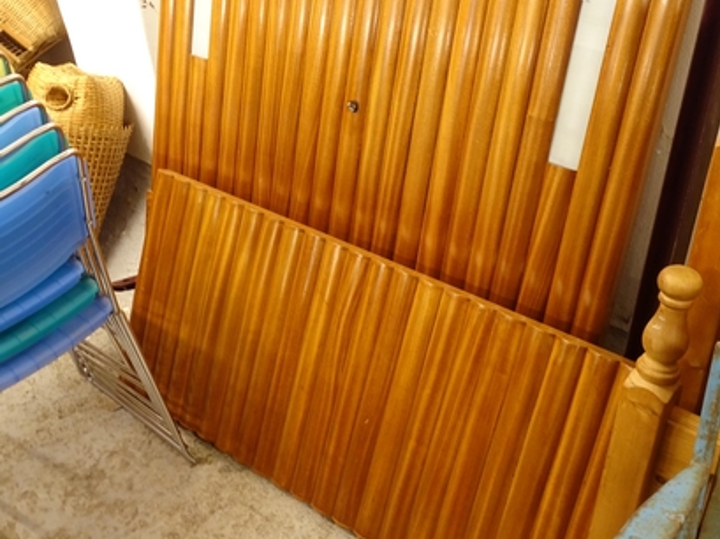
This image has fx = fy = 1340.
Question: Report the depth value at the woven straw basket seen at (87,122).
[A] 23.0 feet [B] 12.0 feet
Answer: [B]

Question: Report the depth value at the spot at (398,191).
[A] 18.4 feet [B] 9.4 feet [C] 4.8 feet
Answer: [B]

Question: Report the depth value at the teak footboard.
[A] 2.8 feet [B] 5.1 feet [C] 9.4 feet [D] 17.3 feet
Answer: [C]

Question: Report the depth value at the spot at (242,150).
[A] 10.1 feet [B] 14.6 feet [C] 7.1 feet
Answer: [A]

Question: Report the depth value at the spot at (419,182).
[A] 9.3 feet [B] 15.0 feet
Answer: [A]

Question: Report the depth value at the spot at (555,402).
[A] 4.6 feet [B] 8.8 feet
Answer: [B]

